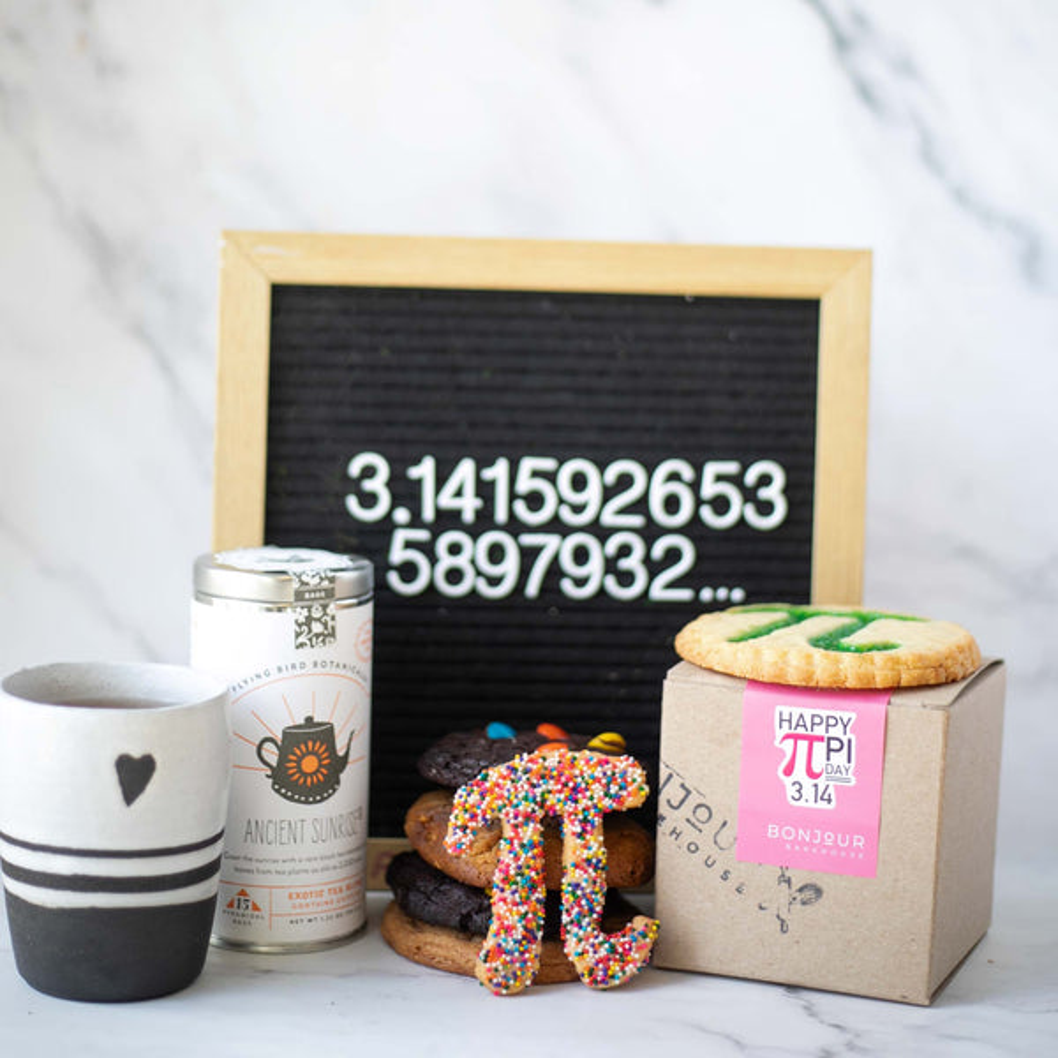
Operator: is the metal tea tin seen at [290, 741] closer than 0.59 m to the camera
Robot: Nope.
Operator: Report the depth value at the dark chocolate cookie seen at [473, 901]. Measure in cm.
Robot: Approximately 81.6 cm.
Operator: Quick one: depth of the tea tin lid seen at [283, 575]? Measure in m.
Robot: 0.816 m or so.
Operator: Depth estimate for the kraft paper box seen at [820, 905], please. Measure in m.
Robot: Maybe 0.799 m.
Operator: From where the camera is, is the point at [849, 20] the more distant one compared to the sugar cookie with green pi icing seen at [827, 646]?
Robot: Yep.
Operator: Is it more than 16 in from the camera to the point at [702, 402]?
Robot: Yep.
